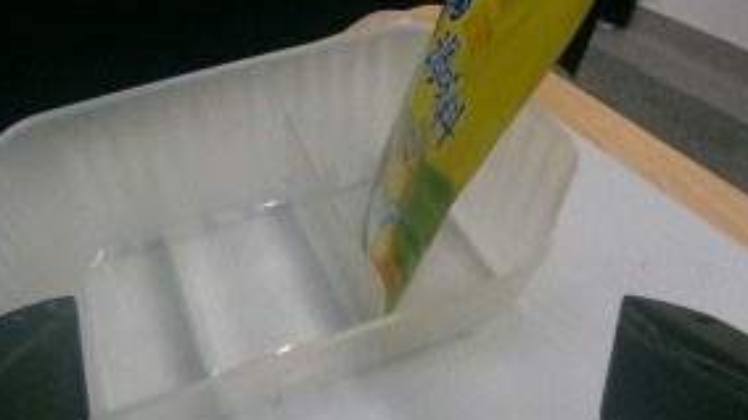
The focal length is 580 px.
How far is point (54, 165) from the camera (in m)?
0.28
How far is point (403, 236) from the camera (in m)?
0.23
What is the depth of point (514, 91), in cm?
16.3
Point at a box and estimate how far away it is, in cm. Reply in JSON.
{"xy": [181, 188], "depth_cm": 32.4}
